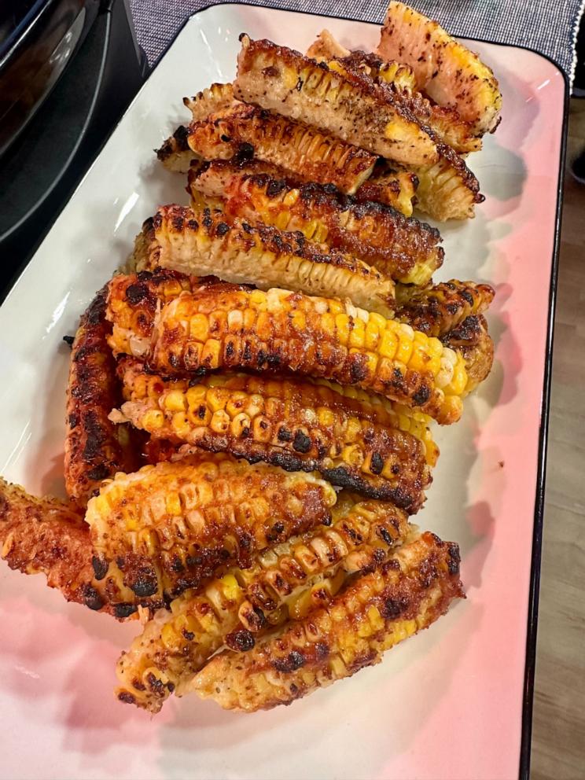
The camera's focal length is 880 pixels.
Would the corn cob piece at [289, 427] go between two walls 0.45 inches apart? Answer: No.
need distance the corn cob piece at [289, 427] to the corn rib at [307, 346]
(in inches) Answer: The segment joining the corn cob piece at [289, 427] and the corn rib at [307, 346] has a length of 1.0 inches.
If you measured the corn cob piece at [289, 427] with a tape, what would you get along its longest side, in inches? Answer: The maximum extent of the corn cob piece at [289, 427] is roughly 3.9 inches.
